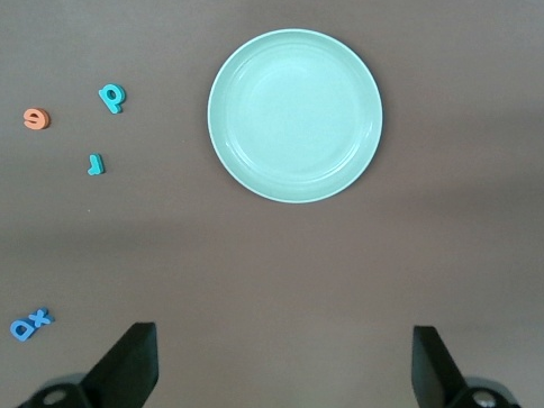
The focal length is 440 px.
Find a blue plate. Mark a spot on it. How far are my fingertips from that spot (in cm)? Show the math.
Where the fingertips would meet: at (288, 335), depth ≈ 16.4 cm
Blue plate: at (296, 105), depth ≈ 50.9 cm
Ahead = object depth − fingertip depth = 50.9 − 16.4 = 34.5 cm
Right of the fingertips ≈ -1.4 cm
Down from the fingertips ≈ -14.4 cm
Straight-line distance = √(ahead² + right² + down²) = √(34.5² + (-1.4)² + (-14.4)²) = 37.4 cm
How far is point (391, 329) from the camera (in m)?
0.599
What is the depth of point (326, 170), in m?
0.529
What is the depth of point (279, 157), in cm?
52.8
